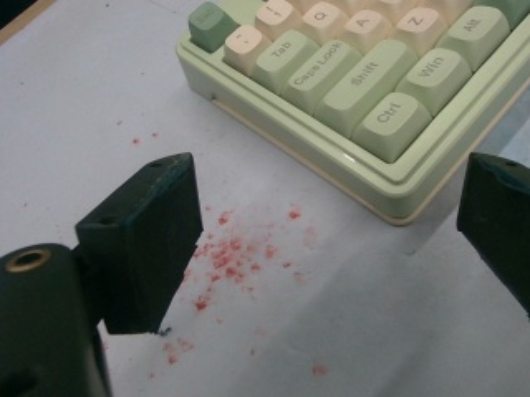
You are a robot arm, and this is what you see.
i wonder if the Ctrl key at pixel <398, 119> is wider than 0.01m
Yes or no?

Yes.

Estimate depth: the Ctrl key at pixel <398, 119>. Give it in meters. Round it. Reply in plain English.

0.12m or so.

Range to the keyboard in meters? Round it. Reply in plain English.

Estimated at 0.13m.

